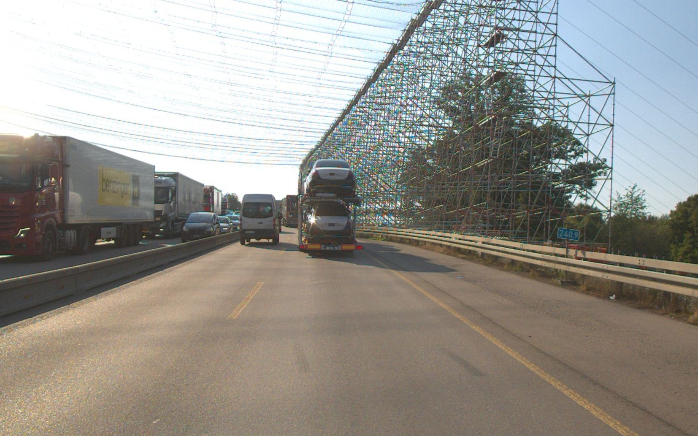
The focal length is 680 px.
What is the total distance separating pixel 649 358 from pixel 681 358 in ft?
1.40

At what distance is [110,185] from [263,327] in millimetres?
20730

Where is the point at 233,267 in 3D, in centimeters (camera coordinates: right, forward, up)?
(-352, 2078, -145)

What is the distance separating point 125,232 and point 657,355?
88.3ft

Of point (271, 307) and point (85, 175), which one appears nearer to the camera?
point (271, 307)

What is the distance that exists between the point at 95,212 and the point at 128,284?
11.9 metres

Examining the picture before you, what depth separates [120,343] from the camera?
27.5 feet

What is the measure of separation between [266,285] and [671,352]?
9366mm

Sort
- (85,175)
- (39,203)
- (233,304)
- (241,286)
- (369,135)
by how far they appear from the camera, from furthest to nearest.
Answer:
(369,135), (85,175), (39,203), (241,286), (233,304)

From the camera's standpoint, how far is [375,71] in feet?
235

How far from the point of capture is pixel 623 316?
1159 centimetres

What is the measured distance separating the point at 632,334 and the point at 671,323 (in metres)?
1.57

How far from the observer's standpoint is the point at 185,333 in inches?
357

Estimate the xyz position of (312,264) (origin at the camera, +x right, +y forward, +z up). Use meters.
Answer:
(-1.26, 23.40, -1.50)

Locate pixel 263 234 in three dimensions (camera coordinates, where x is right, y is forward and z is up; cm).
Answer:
(-444, 3547, -83)

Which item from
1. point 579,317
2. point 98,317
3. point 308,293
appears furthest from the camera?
point 308,293

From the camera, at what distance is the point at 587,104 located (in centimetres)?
3298

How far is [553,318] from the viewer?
36.6ft

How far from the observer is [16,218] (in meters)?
20.5

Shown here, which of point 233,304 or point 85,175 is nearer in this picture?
point 233,304

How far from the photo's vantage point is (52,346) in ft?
27.1

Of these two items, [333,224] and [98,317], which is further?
[333,224]

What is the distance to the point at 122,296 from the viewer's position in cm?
1332
